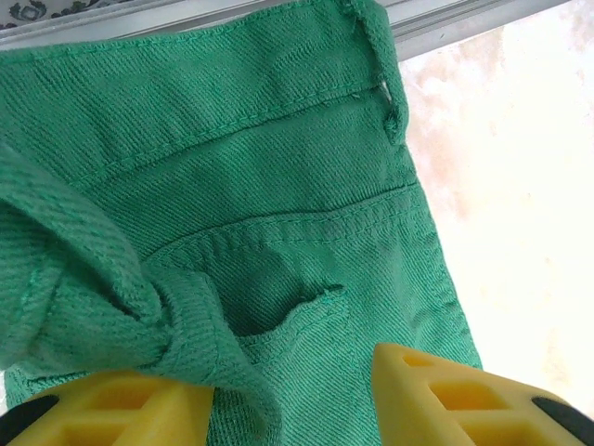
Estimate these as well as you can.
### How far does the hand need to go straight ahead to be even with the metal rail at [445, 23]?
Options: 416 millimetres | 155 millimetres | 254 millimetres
155 millimetres

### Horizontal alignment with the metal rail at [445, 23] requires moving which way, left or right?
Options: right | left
right

